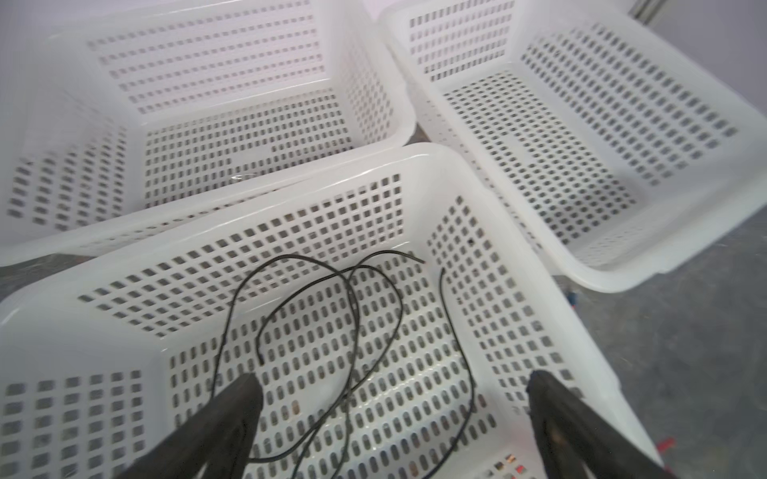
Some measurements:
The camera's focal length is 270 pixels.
**Question:** lateral offset of the basket at (108,351) from the gripper fingers? (in m) Number only. Use signs: + is right.
**Answer:** -0.221

**Question:** In the direction the fingers point, how far is the basket at (108,351) ahead of the jaws? (in m) Number only.
**Answer:** 0.093

